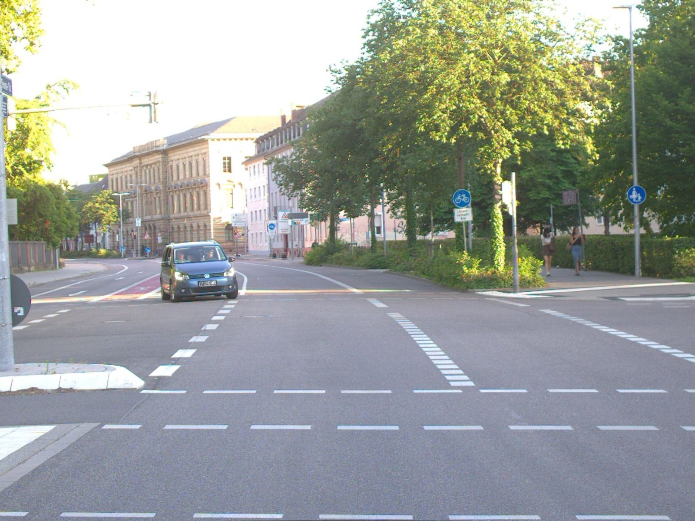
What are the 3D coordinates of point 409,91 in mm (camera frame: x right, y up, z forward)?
(1812, 4916, 43566)

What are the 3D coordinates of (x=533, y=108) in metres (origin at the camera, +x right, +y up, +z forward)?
(5.29, 4.29, 42.35)

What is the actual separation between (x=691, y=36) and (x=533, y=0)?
866 cm

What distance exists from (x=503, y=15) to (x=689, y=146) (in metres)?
7.41

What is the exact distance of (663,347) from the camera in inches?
822

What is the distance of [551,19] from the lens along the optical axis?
4379 centimetres

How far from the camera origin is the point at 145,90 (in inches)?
1637

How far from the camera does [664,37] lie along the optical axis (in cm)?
5450

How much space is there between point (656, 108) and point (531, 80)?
7.11 meters

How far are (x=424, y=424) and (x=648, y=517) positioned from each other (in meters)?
4.27

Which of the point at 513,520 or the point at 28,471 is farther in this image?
the point at 28,471

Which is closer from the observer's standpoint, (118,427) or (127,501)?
(127,501)

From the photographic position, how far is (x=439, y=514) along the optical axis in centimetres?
841

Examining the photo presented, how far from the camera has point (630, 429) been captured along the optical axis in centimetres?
1220

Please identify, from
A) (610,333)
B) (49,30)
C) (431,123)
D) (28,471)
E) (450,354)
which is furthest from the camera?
(431,123)

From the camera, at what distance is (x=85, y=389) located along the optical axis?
1539 cm

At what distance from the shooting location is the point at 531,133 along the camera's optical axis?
46659 mm

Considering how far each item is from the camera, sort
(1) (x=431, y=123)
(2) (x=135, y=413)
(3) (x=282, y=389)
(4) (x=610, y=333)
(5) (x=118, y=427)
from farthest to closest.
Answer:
(1) (x=431, y=123), (4) (x=610, y=333), (3) (x=282, y=389), (2) (x=135, y=413), (5) (x=118, y=427)

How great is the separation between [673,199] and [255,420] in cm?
3877

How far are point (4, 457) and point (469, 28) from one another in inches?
1310

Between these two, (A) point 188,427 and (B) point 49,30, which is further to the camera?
(B) point 49,30

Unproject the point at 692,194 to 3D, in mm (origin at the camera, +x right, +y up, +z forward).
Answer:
(12160, 2302, 52471)

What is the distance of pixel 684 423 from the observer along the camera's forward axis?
41.4ft
